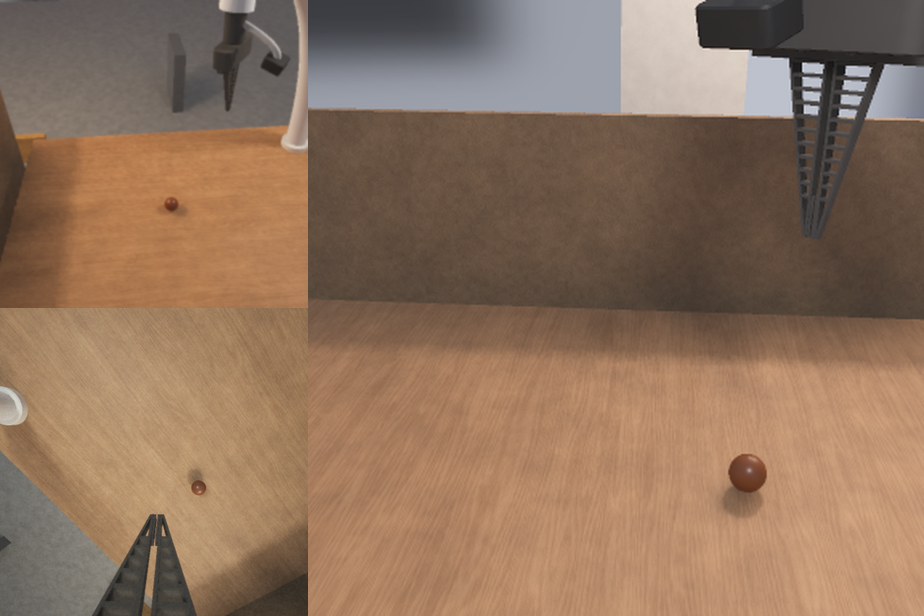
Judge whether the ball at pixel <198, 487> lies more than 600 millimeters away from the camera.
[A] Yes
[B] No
B
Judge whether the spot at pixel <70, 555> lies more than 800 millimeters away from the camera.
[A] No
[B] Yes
B
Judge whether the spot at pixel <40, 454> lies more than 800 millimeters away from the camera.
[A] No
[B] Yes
A
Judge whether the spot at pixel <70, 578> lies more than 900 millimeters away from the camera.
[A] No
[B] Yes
B
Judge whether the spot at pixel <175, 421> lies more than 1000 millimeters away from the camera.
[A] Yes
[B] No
B
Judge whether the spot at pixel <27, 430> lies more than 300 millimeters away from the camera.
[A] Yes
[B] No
A
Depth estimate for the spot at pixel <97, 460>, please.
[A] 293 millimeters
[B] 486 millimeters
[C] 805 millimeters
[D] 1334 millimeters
B
